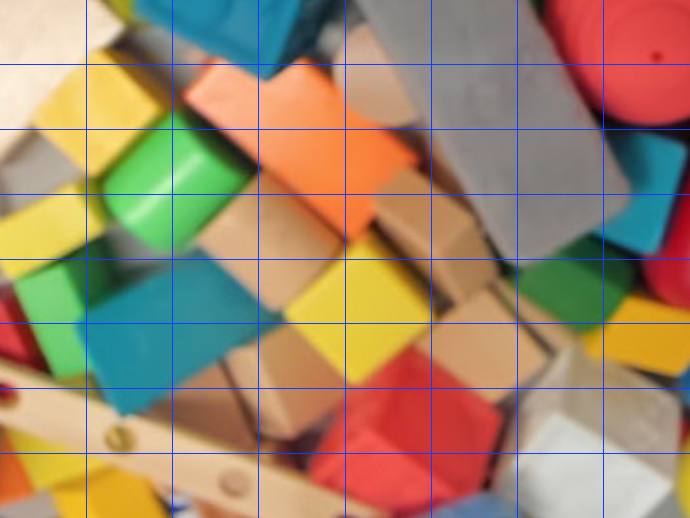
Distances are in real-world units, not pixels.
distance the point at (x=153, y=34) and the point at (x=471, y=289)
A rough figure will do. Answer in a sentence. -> The distance from the point at (x=153, y=34) to the point at (x=471, y=289) is 7 inches.
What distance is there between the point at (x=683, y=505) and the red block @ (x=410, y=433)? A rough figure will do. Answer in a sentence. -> The Euclidean distance from the point at (x=683, y=505) to the red block @ (x=410, y=433) measures 5 inches.
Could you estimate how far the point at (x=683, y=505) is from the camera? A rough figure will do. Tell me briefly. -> The depth at the point at (x=683, y=505) is 17 inches.
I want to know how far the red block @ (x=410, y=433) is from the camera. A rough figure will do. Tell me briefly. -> The red block @ (x=410, y=433) sits 16 inches from the camera.
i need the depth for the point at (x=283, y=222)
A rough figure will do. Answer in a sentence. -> The estimated depth of the point at (x=283, y=222) from the camera is 16 inches.
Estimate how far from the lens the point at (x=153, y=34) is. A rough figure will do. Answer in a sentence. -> The range from the camera to the point at (x=153, y=34) is 17 inches.
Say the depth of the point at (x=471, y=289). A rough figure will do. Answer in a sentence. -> The point at (x=471, y=289) has a depth from the camera of 16 inches.
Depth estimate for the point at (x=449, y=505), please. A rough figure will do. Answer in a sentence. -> In this image, the depth of the point at (x=449, y=505) is roughly 16 inches.
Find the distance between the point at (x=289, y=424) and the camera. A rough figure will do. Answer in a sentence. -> The picture puts the point at (x=289, y=424) at a depth of 18 inches.
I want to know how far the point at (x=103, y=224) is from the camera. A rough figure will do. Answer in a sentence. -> The distance from the camera to the point at (x=103, y=224) is 16 inches.
